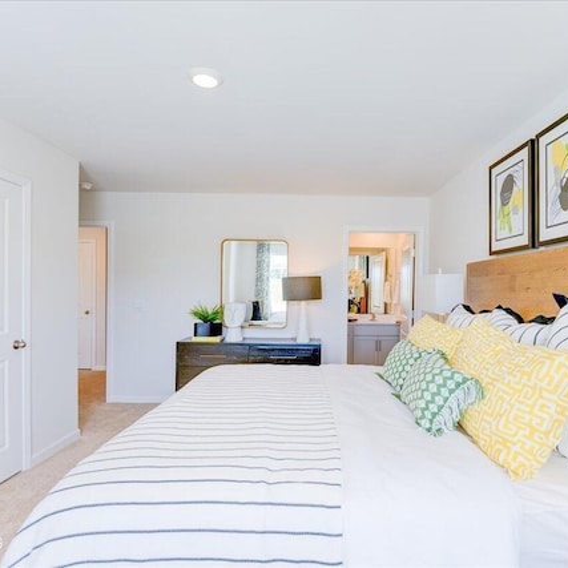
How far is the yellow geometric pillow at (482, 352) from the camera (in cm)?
167.0
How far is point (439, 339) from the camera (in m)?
2.160
